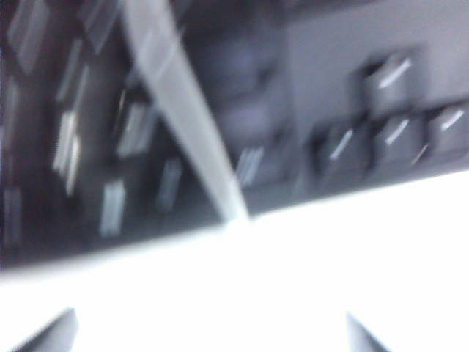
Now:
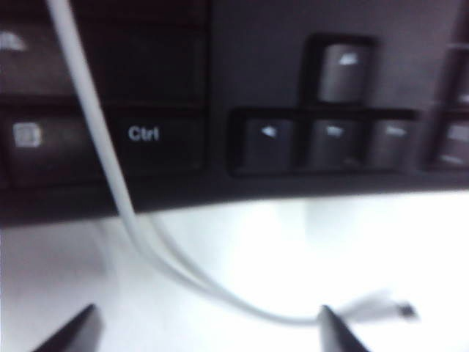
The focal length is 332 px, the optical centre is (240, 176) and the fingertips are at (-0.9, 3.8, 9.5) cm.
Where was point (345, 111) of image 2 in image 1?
[402, 111]
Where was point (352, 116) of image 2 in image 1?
[409, 114]
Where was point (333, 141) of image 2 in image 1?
[395, 139]
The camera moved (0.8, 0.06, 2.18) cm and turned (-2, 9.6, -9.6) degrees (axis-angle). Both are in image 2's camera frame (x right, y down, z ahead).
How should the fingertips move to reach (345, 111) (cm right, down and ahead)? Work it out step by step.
Same point in image 1: (402, 111)
Lens distortion: small
With the camera's turn undone = (402, 111) rotated by (2, -9.6, 9.6) degrees = (347, 125)
Disparity in y = 125 - 111 = 14 px
Pixels from centre = 125 - 176 = -51 px
Depth = (focal length * move down - pixels from centre * move ahead) / disparity = (332 * 0.06 - (-51) * 2.18) / 14 = (19.92 - (-111.18)) / 14 = 131.1 / 14 = 9.4 cm
Right of the camera = (x - centre x) * depth / focal length = (345 - 240) * 9.4 / 332 = 3.0 cm
Down from the camera = (y - centre y) * depth / focal length = (111 - 176) * 9.4 / 332 = -1.8 cm
Offset = (right, down, depth) - fingertips = (3.0, -1.8, 9.4) - (-0.9, 3.8, 9.5) = (3.9, -5.6, -0.1) cm
Between the fingers? no
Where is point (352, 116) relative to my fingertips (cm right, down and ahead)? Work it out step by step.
Same point in image 1: (409, 114)
Lens distortion: small
With the camera's turn undone = (409, 114) rotated by (2, -9.6, 9.6) degrees = (353, 129)
Disparity in y = 129 - 116 = 13 px
Pixels from centre = 129 - 176 = -47 px
Depth = (focal length * move down - pixels from centre * move ahead) / disparity = (332 * 0.06 - (-47) * 2.18) / 13 = (19.92 - (-102.46)) / 13 = 122.38 / 13 = 9.4 cm
Right of the camera = (x - centre x) * depth / focal length = (352 - 240) * 9.4 / 332 = 3.2 cm
Down from the camera = (y - centre y) * depth / focal length = (116 - 176) * 9.4 / 332 = -1.7 cm
Offset = (right, down, depth) - fingertips = (3.2, -1.7, 9.4) - (-0.9, 3.8, 9.5) = (4.1, -5.5, -0.1) cm
Between the fingers? no
